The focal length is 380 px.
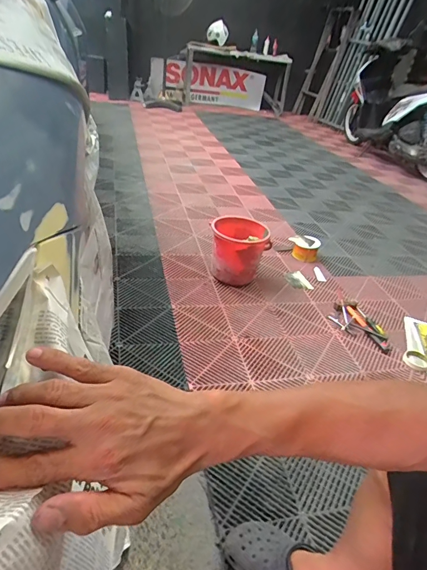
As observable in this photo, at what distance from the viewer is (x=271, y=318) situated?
1489 millimetres

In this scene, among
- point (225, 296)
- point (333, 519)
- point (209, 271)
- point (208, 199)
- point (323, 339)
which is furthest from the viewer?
point (208, 199)

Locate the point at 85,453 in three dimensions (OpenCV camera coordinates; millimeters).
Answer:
(-89, 117, 265)

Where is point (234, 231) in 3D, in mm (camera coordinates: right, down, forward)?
(97, -241, 1735)

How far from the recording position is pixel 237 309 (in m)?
1.504

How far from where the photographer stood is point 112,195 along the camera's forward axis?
242.1cm

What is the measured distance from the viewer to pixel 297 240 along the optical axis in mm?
1968

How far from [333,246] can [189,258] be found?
0.914m

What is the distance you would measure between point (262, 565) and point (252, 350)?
660 millimetres

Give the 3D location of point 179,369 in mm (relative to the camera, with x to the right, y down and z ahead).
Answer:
(-106, 267, 1205)

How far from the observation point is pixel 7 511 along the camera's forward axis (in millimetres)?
236

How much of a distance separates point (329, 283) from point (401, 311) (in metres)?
0.324

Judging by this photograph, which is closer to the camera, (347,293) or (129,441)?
(129,441)

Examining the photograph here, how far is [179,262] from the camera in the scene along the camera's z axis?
1752 mm

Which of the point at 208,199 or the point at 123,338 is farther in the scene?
the point at 208,199

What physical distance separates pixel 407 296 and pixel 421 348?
1.315ft

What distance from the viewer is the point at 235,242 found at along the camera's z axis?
1.532 m

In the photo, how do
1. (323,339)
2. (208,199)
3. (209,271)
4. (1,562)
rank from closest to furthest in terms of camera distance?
(1,562)
(323,339)
(209,271)
(208,199)

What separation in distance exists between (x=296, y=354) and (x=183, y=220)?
3.750 feet

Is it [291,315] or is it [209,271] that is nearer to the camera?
[291,315]

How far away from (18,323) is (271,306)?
4.213ft

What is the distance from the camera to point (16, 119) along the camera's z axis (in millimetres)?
375

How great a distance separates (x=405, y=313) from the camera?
5.445 ft
